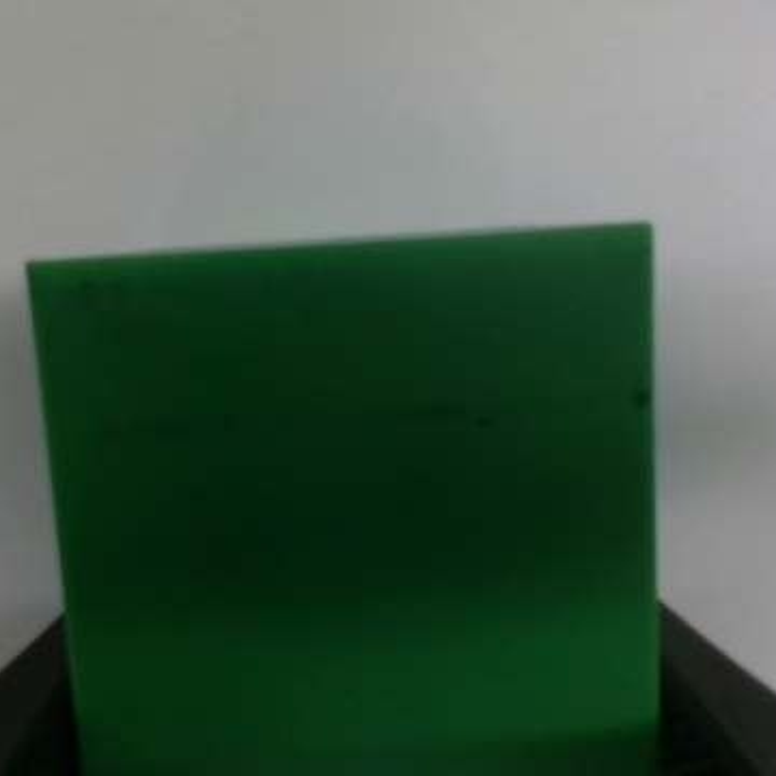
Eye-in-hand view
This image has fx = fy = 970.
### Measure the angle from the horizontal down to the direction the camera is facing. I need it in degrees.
80

